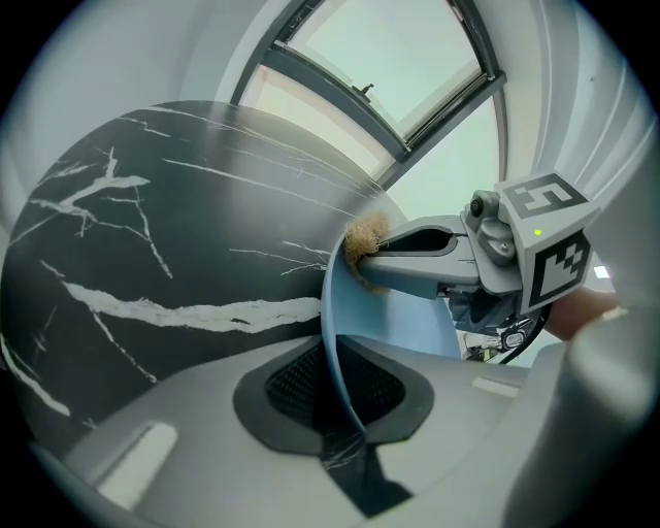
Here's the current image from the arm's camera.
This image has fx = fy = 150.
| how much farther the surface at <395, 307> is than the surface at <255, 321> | 9.3 centimeters. |
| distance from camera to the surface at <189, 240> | 8.6 centimeters. |
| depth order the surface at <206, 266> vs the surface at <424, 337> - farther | The surface at <424, 337>. |
